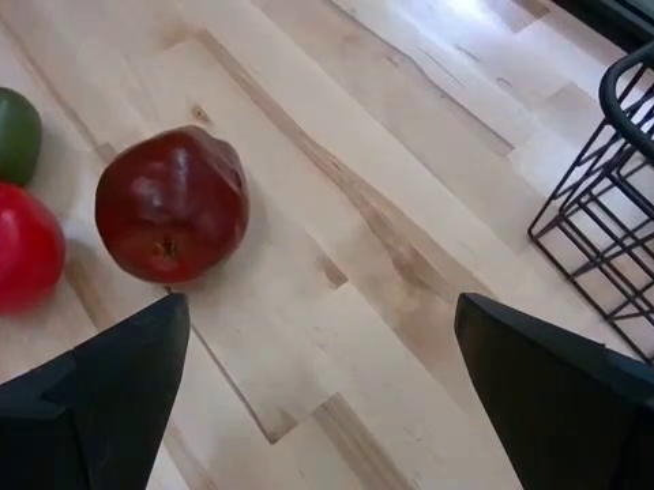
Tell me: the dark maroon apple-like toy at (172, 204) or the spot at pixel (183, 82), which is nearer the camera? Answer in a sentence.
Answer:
In the depth comparison of the dark maroon apple-like toy at (172, 204) and the spot at pixel (183, 82), the closer one is the dark maroon apple-like toy at (172, 204).
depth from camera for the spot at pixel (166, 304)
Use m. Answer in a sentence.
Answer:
From where the picture was taken, the spot at pixel (166, 304) is about 0.095m away.
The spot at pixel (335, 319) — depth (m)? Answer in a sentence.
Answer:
The spot at pixel (335, 319) appears at a camera distance of 0.248m.
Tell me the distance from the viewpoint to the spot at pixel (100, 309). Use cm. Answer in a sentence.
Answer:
In this image, the depth of the spot at pixel (100, 309) is roughly 24.3cm.
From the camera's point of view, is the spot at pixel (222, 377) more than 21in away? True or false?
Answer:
false
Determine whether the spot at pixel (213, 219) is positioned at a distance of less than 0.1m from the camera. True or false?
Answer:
false
